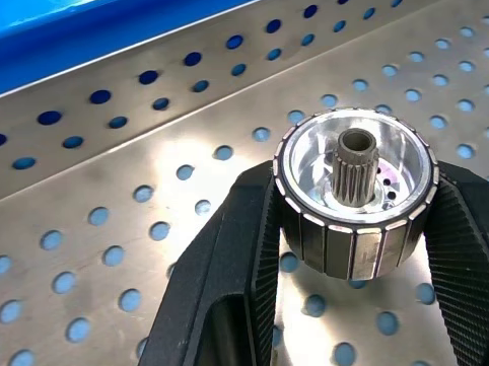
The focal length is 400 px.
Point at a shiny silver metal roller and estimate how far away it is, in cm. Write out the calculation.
Pixel: (355, 204)
Opposite edges: (355, 108), (355, 279)
Span in pixels = 279 - 108 = 171 px
Physical span ≈ 3.9 cm
Depth = focal length × physical span / span in pixels = 400 × 3.9 / 171 = 9.1 cm
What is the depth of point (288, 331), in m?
0.126
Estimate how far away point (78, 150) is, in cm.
14.8
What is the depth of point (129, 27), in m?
0.128
